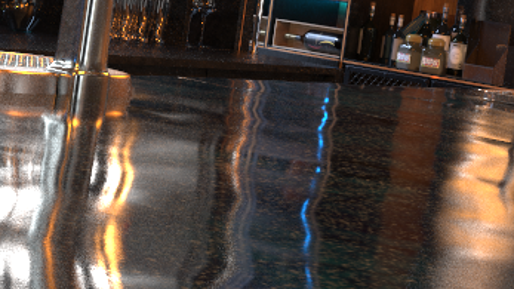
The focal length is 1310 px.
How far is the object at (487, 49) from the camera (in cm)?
573.3
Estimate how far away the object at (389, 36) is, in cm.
608.6
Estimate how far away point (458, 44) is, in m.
5.88
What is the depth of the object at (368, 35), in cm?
609.0
